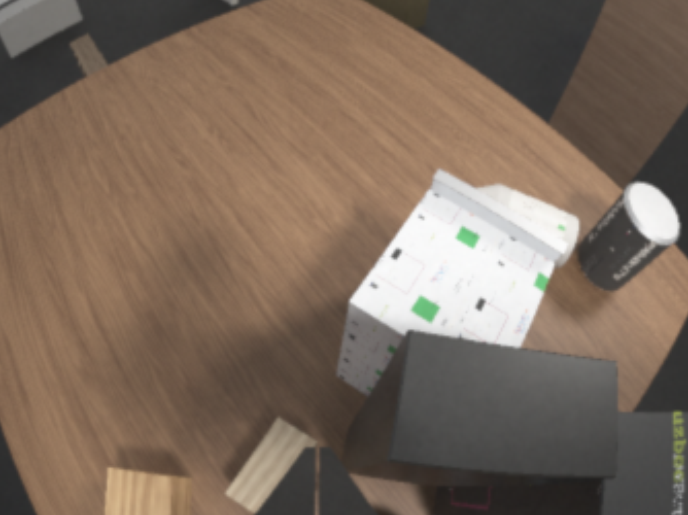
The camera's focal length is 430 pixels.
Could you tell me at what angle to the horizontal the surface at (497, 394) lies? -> 0 degrees
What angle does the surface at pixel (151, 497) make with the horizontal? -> 0 degrees
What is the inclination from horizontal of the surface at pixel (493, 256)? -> 0 degrees
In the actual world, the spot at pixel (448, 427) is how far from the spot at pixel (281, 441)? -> 0.220 metres
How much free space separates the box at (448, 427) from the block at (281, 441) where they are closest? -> 0.023 metres
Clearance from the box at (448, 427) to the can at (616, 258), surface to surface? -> 0.251 metres
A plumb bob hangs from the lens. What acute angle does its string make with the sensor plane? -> 60 degrees
